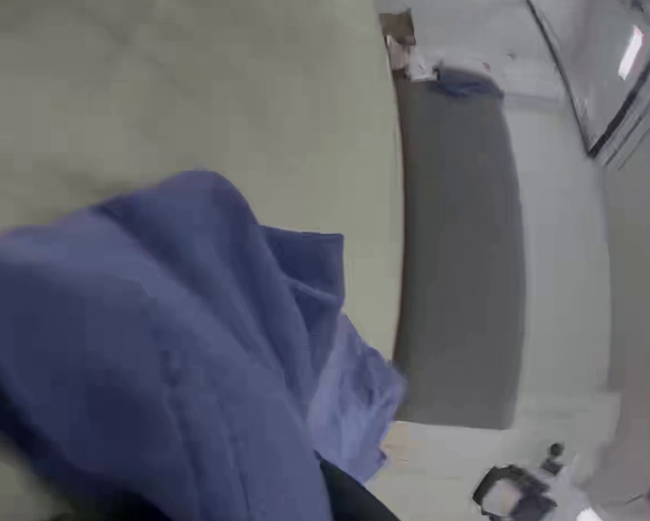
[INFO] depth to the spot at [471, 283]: 107 cm
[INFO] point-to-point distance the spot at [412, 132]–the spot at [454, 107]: 24 cm
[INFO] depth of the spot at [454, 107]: 125 cm
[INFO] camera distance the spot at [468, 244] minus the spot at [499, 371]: 15 cm
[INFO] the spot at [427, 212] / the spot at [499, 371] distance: 63 cm
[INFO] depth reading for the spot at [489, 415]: 93 cm
